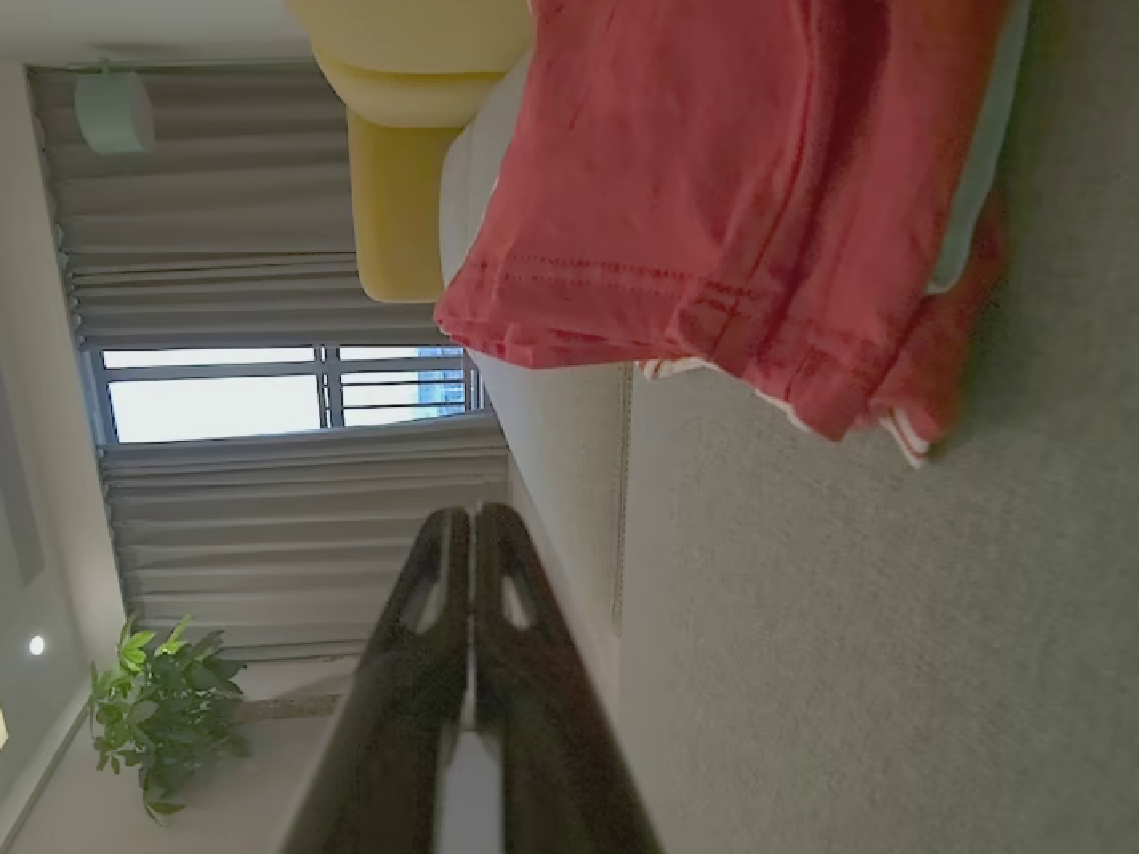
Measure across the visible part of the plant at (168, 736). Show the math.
Actual size ≈ 73.9 cm
Edge pixels: (165, 638), (172, 813)
Size in the image = √((172 − 165)² + (813 − 638)²) = 175 px
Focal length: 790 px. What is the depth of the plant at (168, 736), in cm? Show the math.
Distance from the camera = focal length × actual size / size in the image = 790 × 73.9 / 175 = 333.6 cm
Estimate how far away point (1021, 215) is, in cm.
14.1
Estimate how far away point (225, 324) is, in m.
3.711
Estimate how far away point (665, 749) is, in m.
0.343
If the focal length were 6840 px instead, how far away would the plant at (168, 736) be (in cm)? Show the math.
Distance from the camera = focal length × actual size / size in the image = 6840 × 73.9 / 175 = 2888.4 cm
